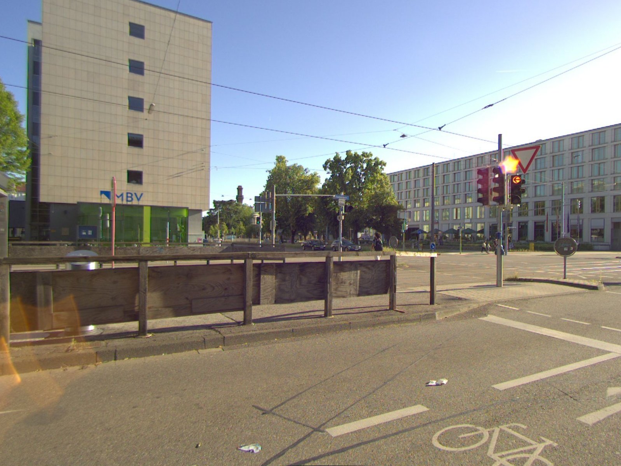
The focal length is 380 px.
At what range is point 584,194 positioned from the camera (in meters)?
74.2

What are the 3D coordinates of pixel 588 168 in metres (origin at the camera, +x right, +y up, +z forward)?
(55.25, 12.37, 73.83)

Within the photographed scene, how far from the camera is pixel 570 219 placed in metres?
76.4

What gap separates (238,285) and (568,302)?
24.8 feet

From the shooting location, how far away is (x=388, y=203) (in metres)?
58.5

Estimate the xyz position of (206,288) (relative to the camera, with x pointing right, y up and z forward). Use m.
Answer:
(-1.50, -0.77, 5.60)

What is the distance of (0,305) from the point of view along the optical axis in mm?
4386

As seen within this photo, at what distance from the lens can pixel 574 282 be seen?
11548 millimetres

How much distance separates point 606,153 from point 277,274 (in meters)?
87.7

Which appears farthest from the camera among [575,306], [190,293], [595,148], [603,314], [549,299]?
[595,148]

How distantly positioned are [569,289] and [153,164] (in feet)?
117

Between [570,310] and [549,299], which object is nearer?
[570,310]

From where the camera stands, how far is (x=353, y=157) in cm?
6608

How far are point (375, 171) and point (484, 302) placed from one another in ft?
187

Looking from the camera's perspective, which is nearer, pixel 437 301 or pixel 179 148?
pixel 437 301

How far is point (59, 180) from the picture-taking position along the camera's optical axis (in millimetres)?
33793

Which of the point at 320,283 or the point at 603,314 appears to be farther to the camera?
the point at 603,314

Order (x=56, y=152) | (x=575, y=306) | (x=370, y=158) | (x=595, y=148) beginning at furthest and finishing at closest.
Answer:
(x=595, y=148) > (x=370, y=158) > (x=56, y=152) > (x=575, y=306)

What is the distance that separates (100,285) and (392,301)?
498cm

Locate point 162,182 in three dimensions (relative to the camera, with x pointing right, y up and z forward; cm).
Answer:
(-1430, 467, 3757)

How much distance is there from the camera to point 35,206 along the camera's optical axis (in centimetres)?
4454

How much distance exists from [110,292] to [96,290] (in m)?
0.15

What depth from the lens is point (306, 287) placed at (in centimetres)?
636
